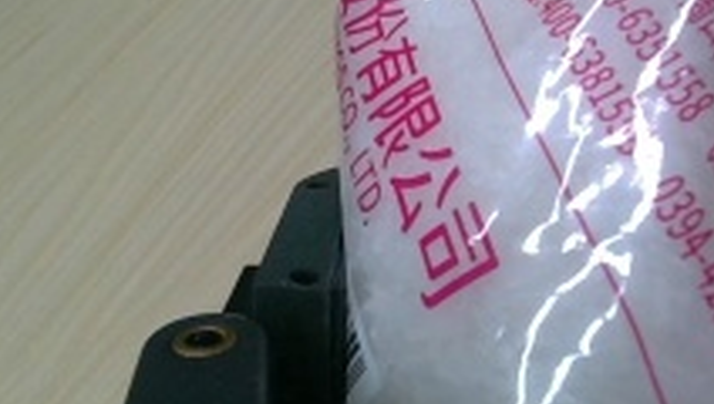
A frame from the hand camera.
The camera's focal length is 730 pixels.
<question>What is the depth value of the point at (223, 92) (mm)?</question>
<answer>293 mm</answer>
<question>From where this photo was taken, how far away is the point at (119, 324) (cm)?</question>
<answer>24.2 cm</answer>
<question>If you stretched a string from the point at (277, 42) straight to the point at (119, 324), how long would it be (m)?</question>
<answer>0.125 m</answer>
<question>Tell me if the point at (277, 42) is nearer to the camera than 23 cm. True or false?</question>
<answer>false</answer>
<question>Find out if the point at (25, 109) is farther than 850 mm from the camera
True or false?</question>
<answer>false</answer>
